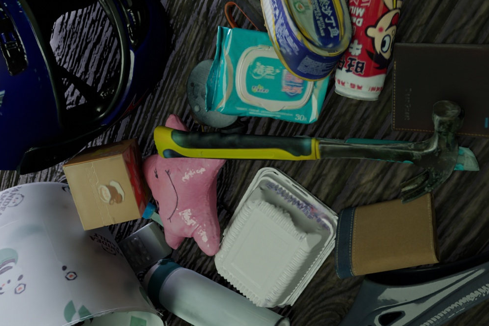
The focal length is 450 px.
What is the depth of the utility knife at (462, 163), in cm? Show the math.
Opposite edges: (345, 142), (474, 155)
Physical size across the line of sight ≈ 14.8 cm
Apparent size = √((474 − 345)² + (155 − 142)²) = 130 px
Depth = focal length × physical size ÷ apparent size = 450 × 14.8 ÷ 130 = 51.2 cm
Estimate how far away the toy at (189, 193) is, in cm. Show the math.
Opposite edges: (179, 118), (171, 248)
Physical size across the line of sight ≈ 17.6 cm
Apparent size = √((179 − 171)² + (248 − 118)²) = 130 px
Depth = focal length × physical size ÷ apparent size = 450 × 17.6 ÷ 130 = 60.9 cm
